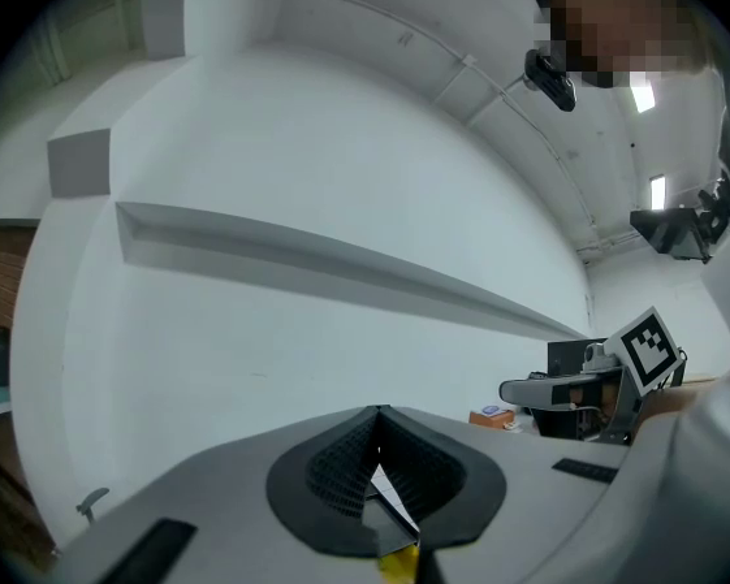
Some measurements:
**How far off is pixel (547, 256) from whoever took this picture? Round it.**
Approximately 148 centimetres.

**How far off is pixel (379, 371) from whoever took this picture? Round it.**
Approximately 73 centimetres.

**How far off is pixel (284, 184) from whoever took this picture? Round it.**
Approximately 58 centimetres.

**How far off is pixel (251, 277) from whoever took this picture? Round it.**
Approximately 62 centimetres.

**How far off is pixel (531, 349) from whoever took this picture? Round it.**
Approximately 127 centimetres.

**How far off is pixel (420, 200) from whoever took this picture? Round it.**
Approximately 82 centimetres.

